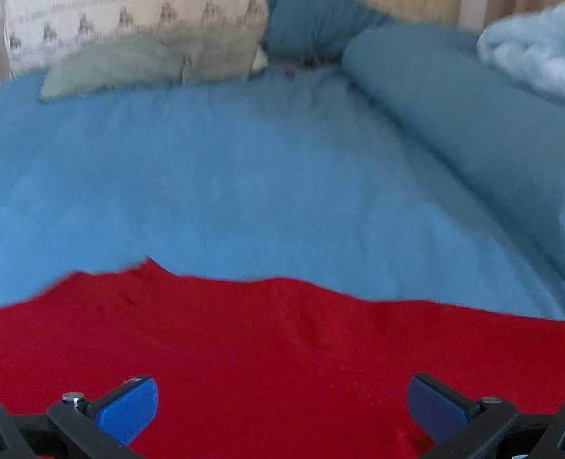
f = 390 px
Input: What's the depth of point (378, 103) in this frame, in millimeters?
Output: 811 mm
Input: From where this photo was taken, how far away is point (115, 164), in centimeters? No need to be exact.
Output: 56 cm
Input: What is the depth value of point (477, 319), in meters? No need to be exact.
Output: 0.33 m
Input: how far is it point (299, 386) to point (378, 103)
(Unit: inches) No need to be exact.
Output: 28 in
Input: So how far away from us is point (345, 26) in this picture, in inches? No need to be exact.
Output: 46 in
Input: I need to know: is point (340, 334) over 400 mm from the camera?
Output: no
